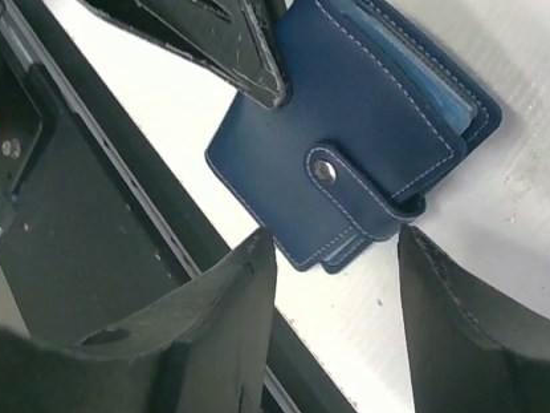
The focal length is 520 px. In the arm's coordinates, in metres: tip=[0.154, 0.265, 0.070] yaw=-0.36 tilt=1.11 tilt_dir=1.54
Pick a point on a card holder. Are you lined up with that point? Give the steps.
Card holder: at (354, 117)
Where the gripper would land if it went straight down: (392, 232)
Offset right in the image ≈ -0.008 m
Offset up in the image ≈ 0.039 m
Image right, in the arm's axes = (cos(yaw), sin(yaw)) = (cos(-0.36), sin(-0.36)) = (0.936, -0.352)
Image up, in the arm's axes = (-sin(yaw), cos(yaw)) = (0.352, 0.936)
Move = offset right × image right + offset up × image up = -0.008 × (0.936, -0.352) + 0.039 × (0.352, 0.936) = (0.006, 0.039) m
Target = tip + move = (0.154, 0.265) + (0.006, 0.039) = (0.160, 0.304) m
Distance to move = √(0.006² + 0.039²) = 0.039 m
Lined up (within 0.02 m)? 0.039 ≥ 0.02, so no
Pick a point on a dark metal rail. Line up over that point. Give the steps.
Dark metal rail: at (133, 185)
Where the gripper would land if it went straight down: (392, 232)
Offset right in the image ≈ -0.192 m
Offset up in the image ≈ 0.029 m
Image right, in the arm's axes = (cos(yaw), sin(yaw)) = (cos(-0.36), sin(-0.36)) = (0.936, -0.352)
Image up, in the arm's axes = (-sin(yaw), cos(yaw)) = (0.352, 0.936)
Move = offset right × image right + offset up × image up = -0.192 × (0.936, -0.352) + 0.029 × (0.352, 0.936) = (-0.170, 0.095) m
Target = tip + move = (0.154, 0.265) + (-0.170, 0.095) = (-0.016, 0.360) m
Distance to move = √((-0.170)² + 0.095²) = 0.195 m
Lined up already (within 0.02 m)? 0.195 ≥ 0.02, so no
